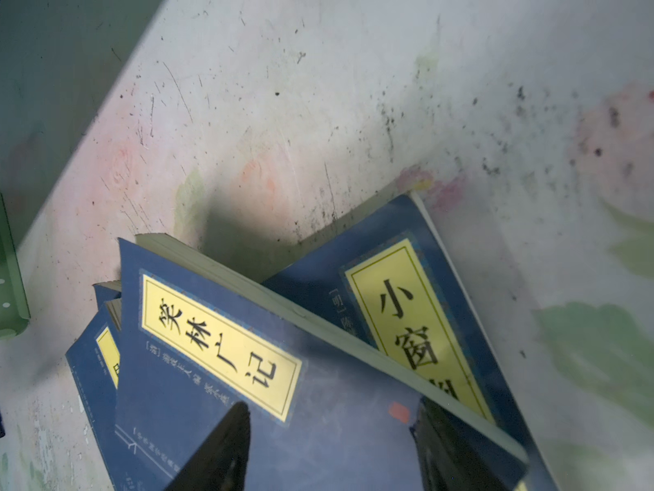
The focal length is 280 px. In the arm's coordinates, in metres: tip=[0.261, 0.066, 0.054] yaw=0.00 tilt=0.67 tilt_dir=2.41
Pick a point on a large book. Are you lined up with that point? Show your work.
Large book: at (219, 343)
Where the gripper would land if lowered vertically: (329, 410)
Error right in the picture ≈ -0.051 m
Error up in the picture ≈ 0.015 m
Picture right, in the arm's axes = (cos(yaw), sin(yaw)) = (cos(0.00), sin(0.00)) = (1.000, 0.000)
Picture up, in the arm's axes = (-sin(yaw), cos(yaw)) = (0.000, 1.000)
Move = error right × picture right + error up × picture up = -0.051 × (1.000, 0.000) + 0.015 × (0.000, 1.000) = (-0.051, 0.015) m
Goal = tip + move = (0.261, 0.066) + (-0.051, 0.015) = (0.210, 0.081) m
Distance to move = √((-0.051)² + 0.015²) = 0.053 m
Lined up (within 0.02 m)? 0.053 ≥ 0.02, so no
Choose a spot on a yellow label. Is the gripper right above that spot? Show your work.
Yellow label: at (260, 370)
Where the gripper would land if lowered vertically: (329, 410)
Error right in the picture ≈ -0.030 m
Error up in the picture ≈ 0.008 m
Picture right, in the arm's axes = (cos(yaw), sin(yaw)) = (cos(0.00), sin(0.00)) = (1.000, 0.000)
Picture up, in the arm's axes = (-sin(yaw), cos(yaw)) = (0.000, 1.000)
Move = error right × picture right + error up × picture up = -0.030 × (1.000, 0.000) + 0.008 × (0.000, 1.000) = (-0.030, 0.008) m
Goal = tip + move = (0.261, 0.066) + (-0.030, 0.008) = (0.231, 0.074) m
Distance to move = √((-0.030)² + 0.008²) = 0.031 m
Lined up (within 0.02 m)? 0.031 ≥ 0.02, so no
